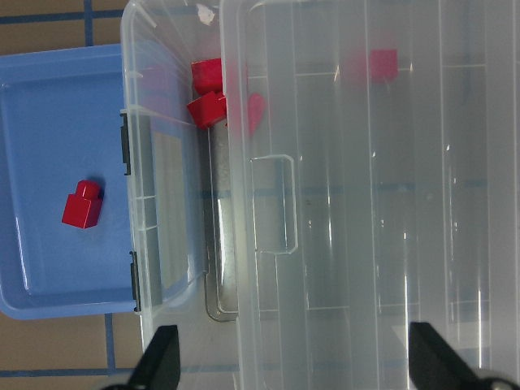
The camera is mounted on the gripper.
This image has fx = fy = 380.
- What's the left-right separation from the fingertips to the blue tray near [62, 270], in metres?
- Left 0.282 m.
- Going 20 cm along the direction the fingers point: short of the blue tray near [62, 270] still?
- Yep.
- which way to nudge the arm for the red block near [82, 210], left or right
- Left.
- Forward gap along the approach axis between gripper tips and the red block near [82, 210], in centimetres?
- 30.9 cm.
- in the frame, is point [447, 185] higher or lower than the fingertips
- Higher.
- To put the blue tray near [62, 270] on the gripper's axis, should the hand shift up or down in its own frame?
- Down.
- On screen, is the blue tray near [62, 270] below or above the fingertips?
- Above.
